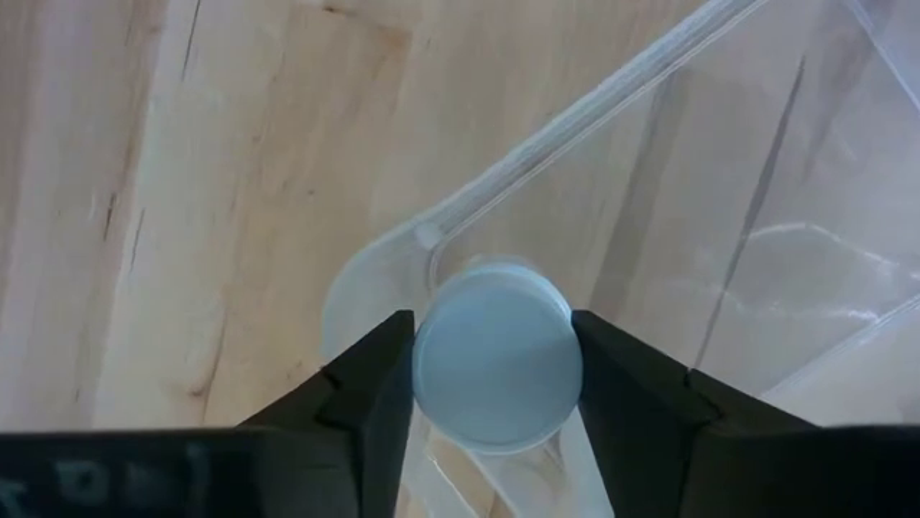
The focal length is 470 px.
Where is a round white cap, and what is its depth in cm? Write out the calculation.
Position in the image: (496, 357)
Edges: (497, 264), (497, 452)
Apparent size = 452 - 264 = 188 px
True size: about 3.9 cm
Depth = focal length * true size / apparent size = 470 * 3.9 / 188 = 9.8 cm
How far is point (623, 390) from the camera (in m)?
0.079
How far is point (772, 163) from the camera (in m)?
0.162
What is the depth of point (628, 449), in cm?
7.8
